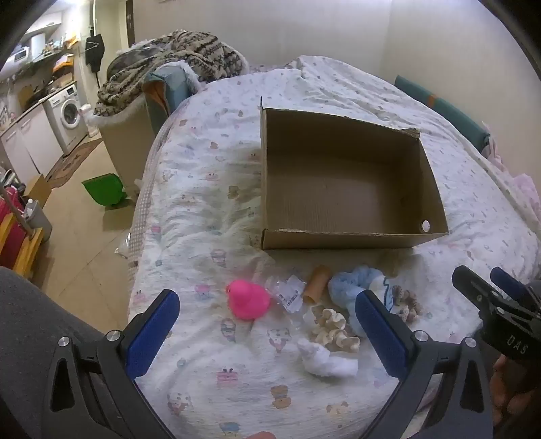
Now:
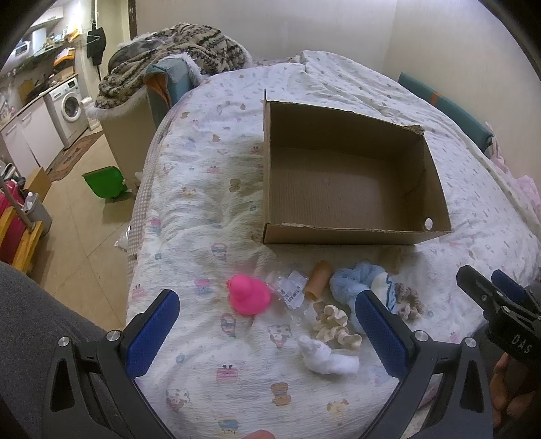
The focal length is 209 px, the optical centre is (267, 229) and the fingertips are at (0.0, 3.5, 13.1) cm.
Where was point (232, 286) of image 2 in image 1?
[232, 291]
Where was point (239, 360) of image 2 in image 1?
[239, 364]
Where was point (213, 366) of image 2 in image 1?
[214, 370]
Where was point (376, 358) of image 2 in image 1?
[375, 359]
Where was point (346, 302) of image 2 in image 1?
[344, 305]
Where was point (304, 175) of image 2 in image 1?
[301, 181]
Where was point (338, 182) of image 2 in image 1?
[335, 188]
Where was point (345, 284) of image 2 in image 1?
[343, 287]
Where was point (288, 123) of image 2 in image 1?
[285, 130]
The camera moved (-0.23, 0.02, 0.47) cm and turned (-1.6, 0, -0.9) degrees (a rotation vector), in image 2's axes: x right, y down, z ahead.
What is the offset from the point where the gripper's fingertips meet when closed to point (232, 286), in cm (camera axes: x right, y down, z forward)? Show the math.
In image 1: (232, 291)
Lens distortion: small
Corrected for the turn = (232, 291) rotated by (1.6, 0, 0.9) degrees = (231, 284)
Parallax in y = 284 - 286 = -2 px, too small to triangulate
Depth by eye: about 21.5 cm
Right of the camera: about -3.7 cm
Down from the camera: about 6.1 cm
Offset = (right, down, depth) - fingertips = (-3.7, 6.1, 21.5) - (0.0, 3.5, 13.1) = (-3.7, 2.6, 8.4) cm
If I closed now, would that point be between the fingertips? no
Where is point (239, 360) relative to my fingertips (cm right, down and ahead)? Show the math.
In image 1: (239, 364)
Lens distortion: too large to triangulate
Depth by eye: about 19.3 cm
Right of the camera: about -3.1 cm
Down from the camera: about 14.3 cm
Offset = (right, down, depth) - fingertips = (-3.1, 14.3, 19.3) - (0.0, 3.5, 13.1) = (-3.1, 10.8, 6.2) cm
If I closed now, would that point be between the fingertips? no
